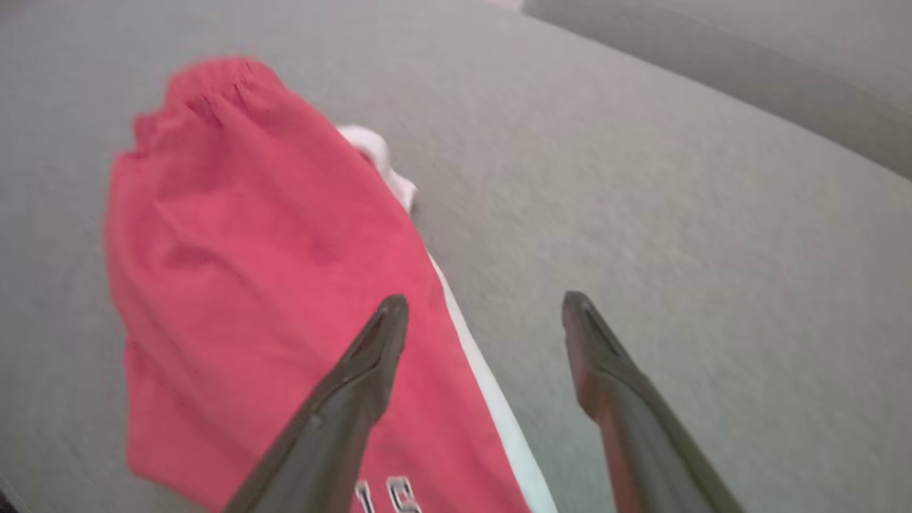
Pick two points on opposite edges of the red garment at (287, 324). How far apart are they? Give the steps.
Real size ≈ 14.5 cm
Edge pixels: (127, 388), (433, 267)
Size in pixels = √((433 − 127)² + (388 − 267)²) = 329 px
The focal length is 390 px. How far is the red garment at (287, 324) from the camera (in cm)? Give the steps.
Distance from the camera = focal length × real size ÷ size in pixels = 390 × 14.5 ÷ 329 = 17.2 cm
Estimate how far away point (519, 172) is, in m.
0.241
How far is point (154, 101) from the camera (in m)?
0.273
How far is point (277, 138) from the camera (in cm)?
17.6
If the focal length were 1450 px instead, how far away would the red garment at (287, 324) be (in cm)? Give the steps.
Distance from the camera = focal length × real size ÷ size in pixels = 1450 × 14.5 ÷ 329 = 63.9 cm
